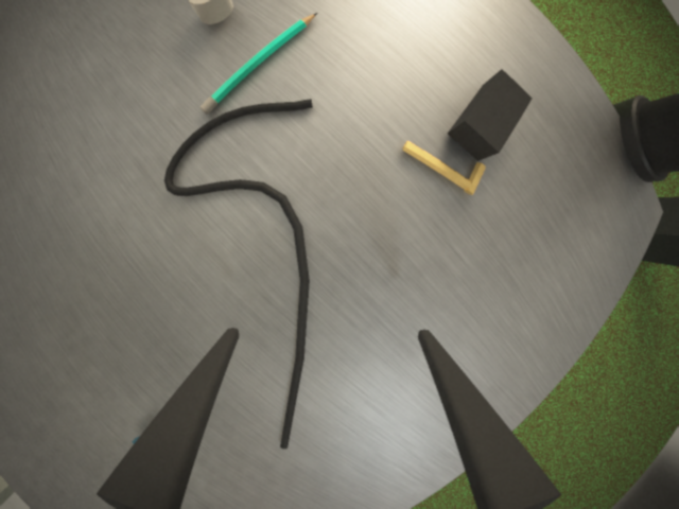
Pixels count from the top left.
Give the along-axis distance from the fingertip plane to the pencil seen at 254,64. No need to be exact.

7 cm

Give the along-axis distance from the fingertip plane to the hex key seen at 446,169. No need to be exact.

5 cm

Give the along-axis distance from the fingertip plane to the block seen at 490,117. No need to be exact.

4 cm

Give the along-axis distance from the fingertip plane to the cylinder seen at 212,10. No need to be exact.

7 cm

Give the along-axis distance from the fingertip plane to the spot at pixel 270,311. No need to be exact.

3 cm

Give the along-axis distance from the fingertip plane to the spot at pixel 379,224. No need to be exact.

5 cm

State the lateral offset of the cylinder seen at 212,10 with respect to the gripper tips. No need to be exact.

left 8 cm

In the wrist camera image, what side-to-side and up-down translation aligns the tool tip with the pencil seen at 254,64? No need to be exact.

left 5 cm; up 15 cm

